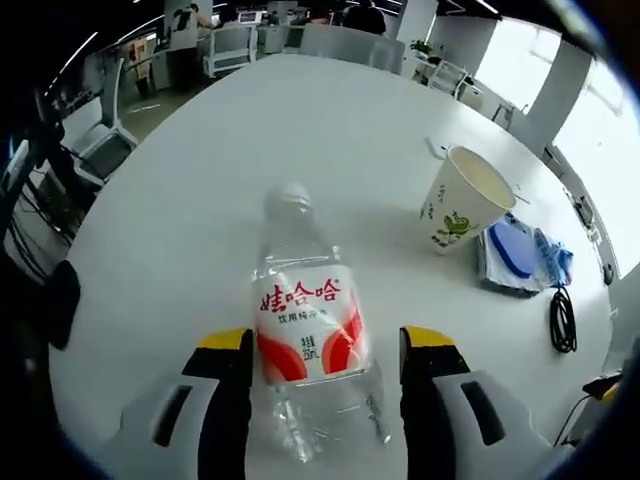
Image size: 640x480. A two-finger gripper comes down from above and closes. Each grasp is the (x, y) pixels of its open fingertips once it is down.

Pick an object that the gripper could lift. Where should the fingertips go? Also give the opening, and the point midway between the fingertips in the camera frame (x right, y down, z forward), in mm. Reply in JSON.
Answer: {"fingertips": [[239, 287], [356, 275]], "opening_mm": 69, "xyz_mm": [-15, 26, 118]}

